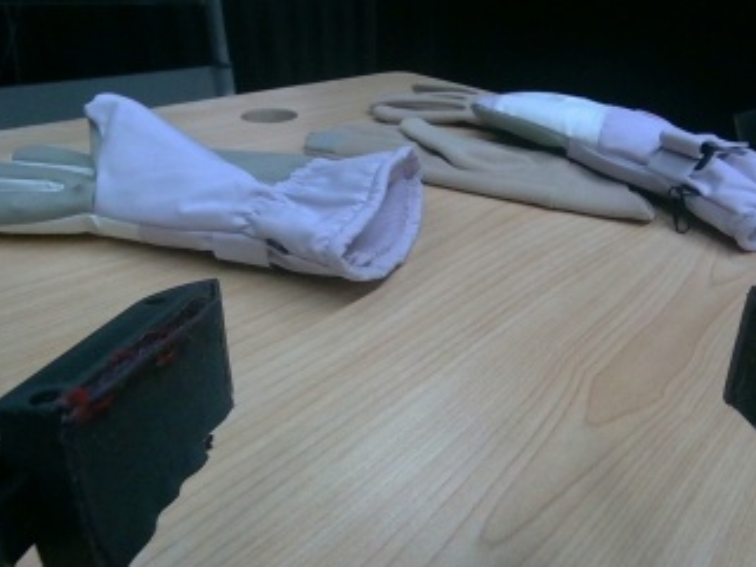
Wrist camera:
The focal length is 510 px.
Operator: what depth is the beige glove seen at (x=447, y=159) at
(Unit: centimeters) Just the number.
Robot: 35.3
